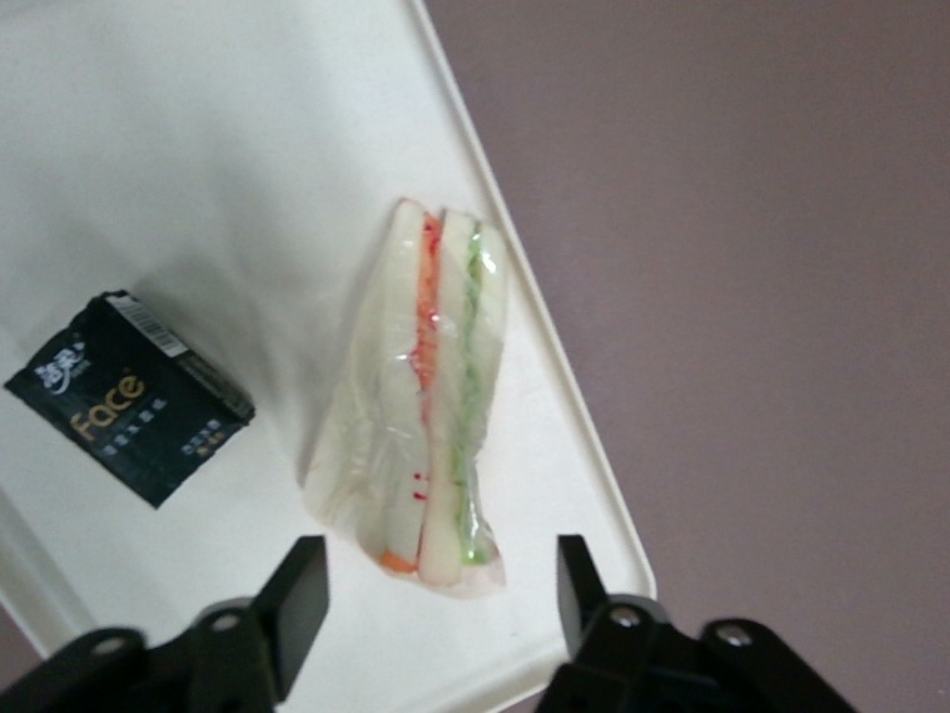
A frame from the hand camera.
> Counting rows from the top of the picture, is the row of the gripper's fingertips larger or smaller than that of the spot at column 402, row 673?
Smaller
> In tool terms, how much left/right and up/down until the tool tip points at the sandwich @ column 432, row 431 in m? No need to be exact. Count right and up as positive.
(-0.01, 0.02)
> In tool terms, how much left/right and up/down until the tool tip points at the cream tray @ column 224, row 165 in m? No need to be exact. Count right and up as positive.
(-0.10, 0.12)
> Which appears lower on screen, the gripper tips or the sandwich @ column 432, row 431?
The gripper tips
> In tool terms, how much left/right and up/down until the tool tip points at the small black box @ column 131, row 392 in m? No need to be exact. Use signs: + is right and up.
(-0.13, 0.03)
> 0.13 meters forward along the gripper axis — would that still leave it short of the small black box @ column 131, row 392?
Nope
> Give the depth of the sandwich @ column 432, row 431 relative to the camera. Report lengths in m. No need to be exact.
0.21
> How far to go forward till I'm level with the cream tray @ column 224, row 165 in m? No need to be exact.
0.10
